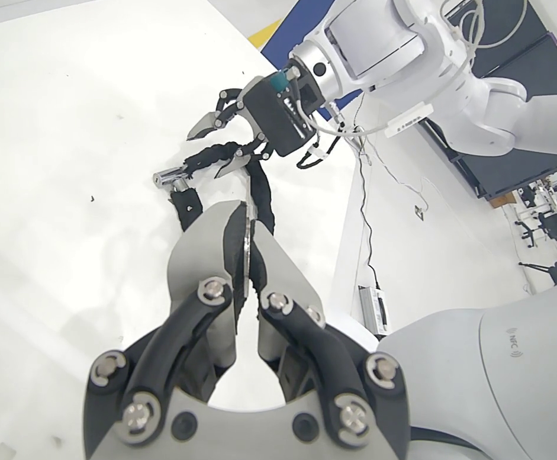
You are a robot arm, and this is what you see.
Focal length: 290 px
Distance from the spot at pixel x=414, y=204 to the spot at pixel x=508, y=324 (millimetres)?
2587 mm
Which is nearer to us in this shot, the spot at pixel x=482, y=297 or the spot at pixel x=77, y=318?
The spot at pixel x=77, y=318
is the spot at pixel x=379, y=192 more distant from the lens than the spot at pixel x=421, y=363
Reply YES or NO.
YES
